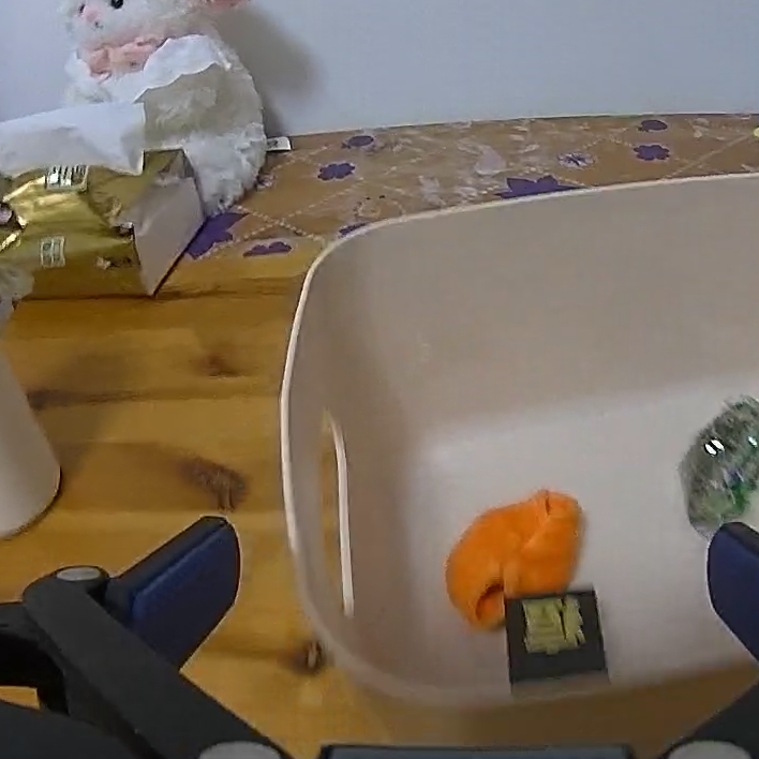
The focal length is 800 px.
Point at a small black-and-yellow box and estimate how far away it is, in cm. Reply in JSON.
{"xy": [556, 642], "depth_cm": 25.1}
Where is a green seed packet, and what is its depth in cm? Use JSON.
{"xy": [728, 460], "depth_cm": 30.8}
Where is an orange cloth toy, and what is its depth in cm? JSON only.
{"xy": [519, 567], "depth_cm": 28.8}
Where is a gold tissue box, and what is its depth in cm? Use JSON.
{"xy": [79, 224], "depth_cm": 47.2}
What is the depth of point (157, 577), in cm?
11.2
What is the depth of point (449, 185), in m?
0.581
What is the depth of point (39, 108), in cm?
63.7
